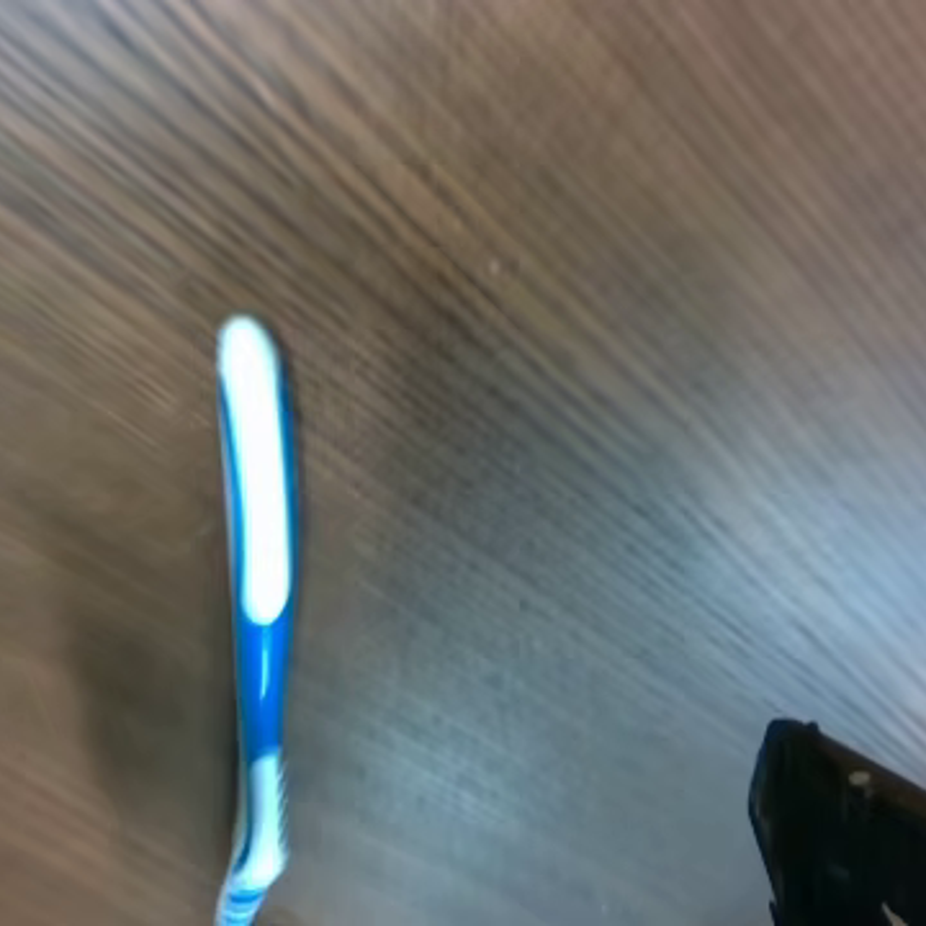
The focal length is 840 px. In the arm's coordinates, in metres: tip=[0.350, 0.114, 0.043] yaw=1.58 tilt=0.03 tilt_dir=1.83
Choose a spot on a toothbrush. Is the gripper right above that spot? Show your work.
Toothbrush: pixel (255, 425)
Where the gripper would land: (340, 520)
Error right in the picture ~ -0.013 m
Error up in the picture ~ 0.021 m
Picture right, in the arm's axes = (cos(yaw), sin(yaw)) = (cos(1.58), sin(1.58)) = (-0.009, 1.000)
Picture up, in the arm's axes = (-sin(yaw), cos(yaw)) = (-1.000, -0.009)
Move = error right * picture right + error up * picture up = -0.013 * (-0.009, 1.000) + 0.021 * (-1.000, -0.009) = (-0.021, -0.013) m
Target = tip + move = (0.350, 0.114) + (-0.021, -0.013) = (0.329, 0.101) m
Length of the move = sqrt((-0.021)**2 + (-0.013)**2) = 0.025 m
Lined up (within 0.02 m)? 0.025 >= 0.02, so no
